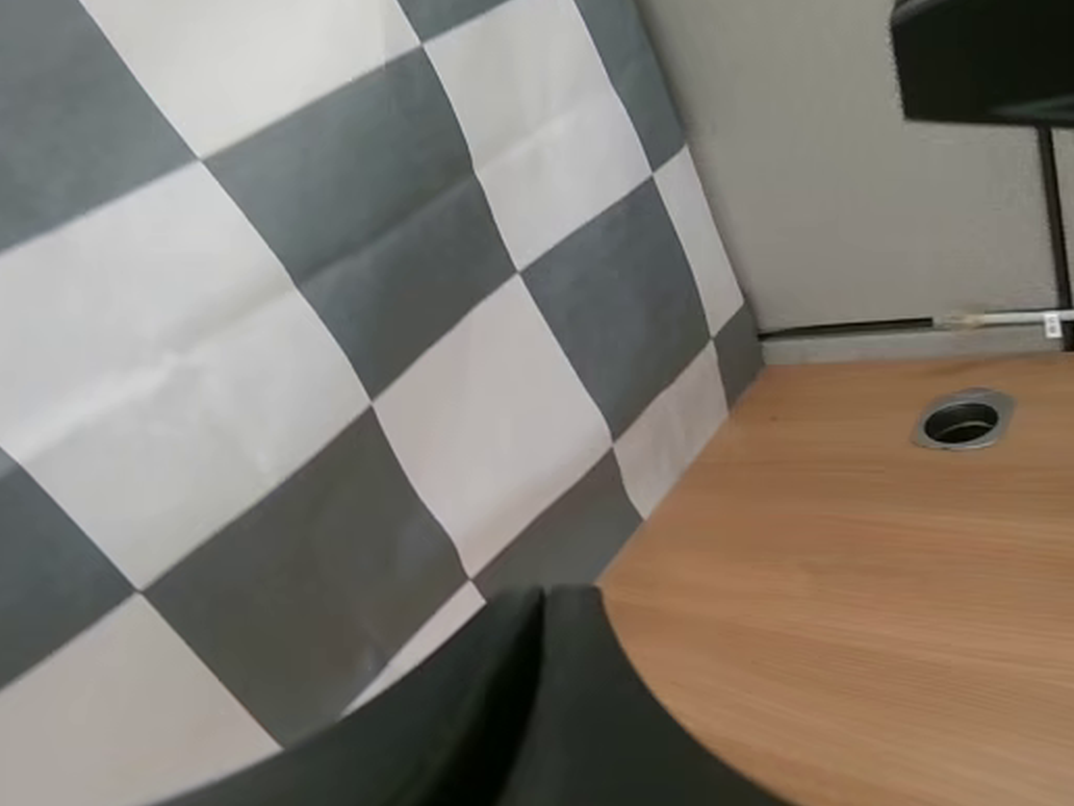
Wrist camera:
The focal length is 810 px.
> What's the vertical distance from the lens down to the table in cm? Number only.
38.4
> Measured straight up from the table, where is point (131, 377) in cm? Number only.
32.0
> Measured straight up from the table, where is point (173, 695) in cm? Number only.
17.8
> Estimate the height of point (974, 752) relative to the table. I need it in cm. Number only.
0.0
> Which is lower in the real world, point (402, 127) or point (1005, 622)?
point (1005, 622)
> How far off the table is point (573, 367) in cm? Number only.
16.1
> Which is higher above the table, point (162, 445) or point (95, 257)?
point (95, 257)
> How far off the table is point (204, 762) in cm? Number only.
13.5
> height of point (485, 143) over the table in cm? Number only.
32.9
